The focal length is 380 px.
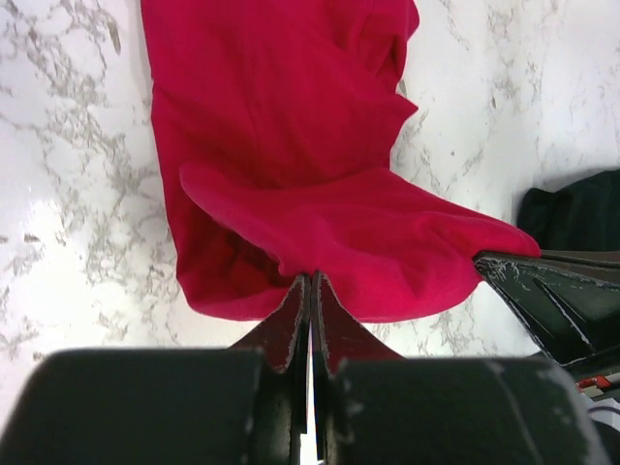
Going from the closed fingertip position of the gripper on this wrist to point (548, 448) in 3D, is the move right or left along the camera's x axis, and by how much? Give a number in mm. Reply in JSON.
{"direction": "right", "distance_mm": 20}

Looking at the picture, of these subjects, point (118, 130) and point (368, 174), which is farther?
point (368, 174)

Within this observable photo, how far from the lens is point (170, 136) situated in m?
0.283

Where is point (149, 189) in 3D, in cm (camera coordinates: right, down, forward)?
(-12.8, -3.4, 29.2)

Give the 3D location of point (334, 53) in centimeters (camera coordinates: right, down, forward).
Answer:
(1.6, -15.1, 31.8)

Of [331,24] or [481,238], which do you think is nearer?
[481,238]

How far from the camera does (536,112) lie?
460mm

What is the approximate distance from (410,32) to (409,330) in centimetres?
31.0

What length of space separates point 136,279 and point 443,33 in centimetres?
37.1

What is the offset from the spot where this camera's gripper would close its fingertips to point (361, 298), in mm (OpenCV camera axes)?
(25, 14, 43)

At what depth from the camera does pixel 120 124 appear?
0.276 metres

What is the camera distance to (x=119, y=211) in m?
0.286

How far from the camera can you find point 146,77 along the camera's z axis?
0.909ft

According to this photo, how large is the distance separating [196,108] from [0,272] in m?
0.178

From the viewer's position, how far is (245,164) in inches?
12.20

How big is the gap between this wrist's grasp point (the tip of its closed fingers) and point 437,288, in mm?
98

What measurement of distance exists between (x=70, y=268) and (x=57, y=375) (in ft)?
0.963

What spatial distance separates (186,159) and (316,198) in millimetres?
104

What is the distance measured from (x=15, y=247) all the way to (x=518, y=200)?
1.687 feet

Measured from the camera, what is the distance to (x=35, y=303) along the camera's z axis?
27.3 cm

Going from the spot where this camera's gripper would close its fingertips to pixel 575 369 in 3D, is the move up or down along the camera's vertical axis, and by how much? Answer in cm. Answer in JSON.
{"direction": "down", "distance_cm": 5.9}

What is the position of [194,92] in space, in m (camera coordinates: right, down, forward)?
(-0.090, -0.105, 0.280)

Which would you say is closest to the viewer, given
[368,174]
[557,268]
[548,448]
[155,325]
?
[548,448]

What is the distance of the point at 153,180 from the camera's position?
0.292m

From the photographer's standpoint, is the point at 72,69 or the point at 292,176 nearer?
the point at 72,69

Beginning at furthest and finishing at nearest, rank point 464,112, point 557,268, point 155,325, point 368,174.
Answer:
point 464,112
point 368,174
point 155,325
point 557,268

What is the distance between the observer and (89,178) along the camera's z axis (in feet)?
0.897
